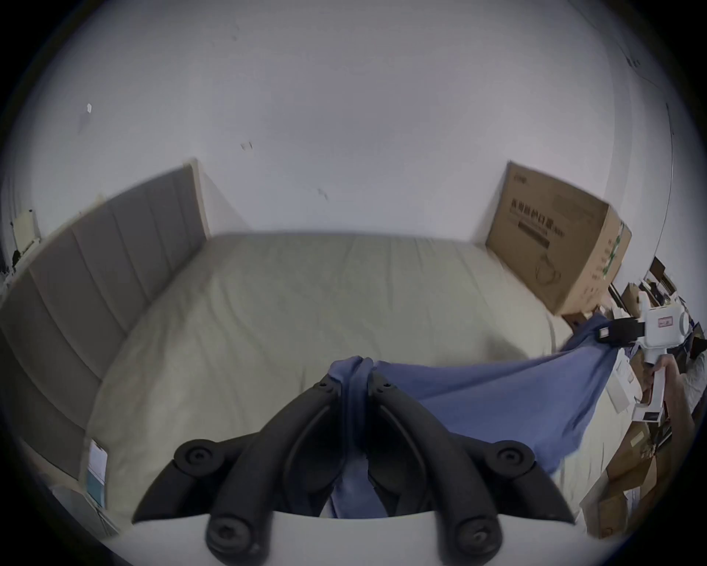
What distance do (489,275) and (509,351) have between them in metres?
0.406

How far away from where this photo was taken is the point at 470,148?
748mm

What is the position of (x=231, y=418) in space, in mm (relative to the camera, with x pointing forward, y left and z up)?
(283, 218, -242)

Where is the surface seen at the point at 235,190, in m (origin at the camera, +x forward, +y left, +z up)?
(0.787, 0.533, 0.422)

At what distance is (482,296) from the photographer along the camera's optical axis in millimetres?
636

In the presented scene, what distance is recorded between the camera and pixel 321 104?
617 mm

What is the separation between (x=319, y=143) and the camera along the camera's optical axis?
720 mm

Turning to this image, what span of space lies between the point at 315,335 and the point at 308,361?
7.2cm

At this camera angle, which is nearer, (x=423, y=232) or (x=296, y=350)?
(x=296, y=350)

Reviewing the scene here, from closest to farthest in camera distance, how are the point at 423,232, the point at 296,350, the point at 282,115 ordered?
the point at 296,350
the point at 282,115
the point at 423,232

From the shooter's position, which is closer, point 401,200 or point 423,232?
point 401,200

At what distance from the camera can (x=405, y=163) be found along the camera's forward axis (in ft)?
2.612

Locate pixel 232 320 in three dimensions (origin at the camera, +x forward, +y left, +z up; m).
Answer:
(0.466, 0.306, -0.093)

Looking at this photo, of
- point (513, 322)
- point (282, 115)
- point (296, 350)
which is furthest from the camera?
point (282, 115)

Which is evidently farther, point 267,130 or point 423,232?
point 423,232

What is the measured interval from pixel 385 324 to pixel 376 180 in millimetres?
639

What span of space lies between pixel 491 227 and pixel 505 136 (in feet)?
1.715

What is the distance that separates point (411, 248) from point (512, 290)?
46.7 cm

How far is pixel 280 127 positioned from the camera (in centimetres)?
65.6

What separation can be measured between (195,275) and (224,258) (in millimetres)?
132

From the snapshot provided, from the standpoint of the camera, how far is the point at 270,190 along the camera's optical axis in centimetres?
81.3

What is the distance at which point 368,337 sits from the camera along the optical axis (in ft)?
1.544

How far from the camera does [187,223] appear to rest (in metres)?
0.676
